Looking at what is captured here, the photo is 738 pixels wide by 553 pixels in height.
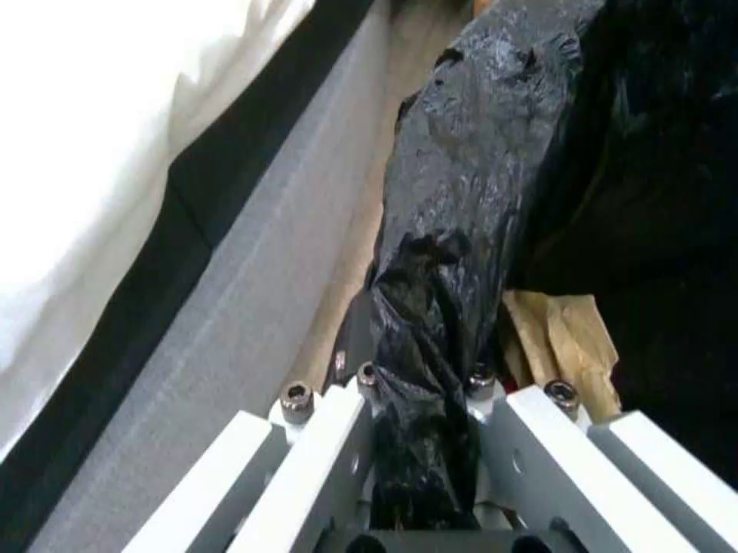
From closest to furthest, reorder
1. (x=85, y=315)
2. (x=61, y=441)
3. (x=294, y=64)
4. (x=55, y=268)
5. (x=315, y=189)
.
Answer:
(x=55, y=268)
(x=85, y=315)
(x=61, y=441)
(x=294, y=64)
(x=315, y=189)

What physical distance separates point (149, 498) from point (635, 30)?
1.505 ft

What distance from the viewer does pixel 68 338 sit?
22.8 cm

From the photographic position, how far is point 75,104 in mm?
191

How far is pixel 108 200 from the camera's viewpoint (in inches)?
8.44

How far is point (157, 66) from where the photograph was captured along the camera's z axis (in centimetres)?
22.2

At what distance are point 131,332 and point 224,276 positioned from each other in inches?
3.84

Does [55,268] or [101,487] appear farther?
[101,487]

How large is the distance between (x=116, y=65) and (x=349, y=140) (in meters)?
0.40

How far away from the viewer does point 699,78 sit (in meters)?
0.14

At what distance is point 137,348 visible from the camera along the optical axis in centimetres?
33.1

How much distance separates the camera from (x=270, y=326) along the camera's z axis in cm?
46.6

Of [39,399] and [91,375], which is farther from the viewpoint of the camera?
[91,375]

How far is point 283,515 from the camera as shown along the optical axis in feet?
0.22

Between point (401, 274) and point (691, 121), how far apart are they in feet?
0.45

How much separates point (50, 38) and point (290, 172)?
0.28m

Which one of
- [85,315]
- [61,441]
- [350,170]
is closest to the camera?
[85,315]

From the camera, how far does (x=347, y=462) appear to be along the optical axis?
86 mm

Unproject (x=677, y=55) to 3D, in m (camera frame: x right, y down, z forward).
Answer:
(0.116, -0.064, 0.142)

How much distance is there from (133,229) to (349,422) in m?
0.23

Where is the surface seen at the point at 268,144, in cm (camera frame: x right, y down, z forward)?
(-11.8, -11.7, 43.1)

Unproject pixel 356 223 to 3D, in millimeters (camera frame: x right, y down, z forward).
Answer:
(-26, -72, 643)

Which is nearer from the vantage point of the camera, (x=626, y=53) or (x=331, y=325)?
(x=626, y=53)
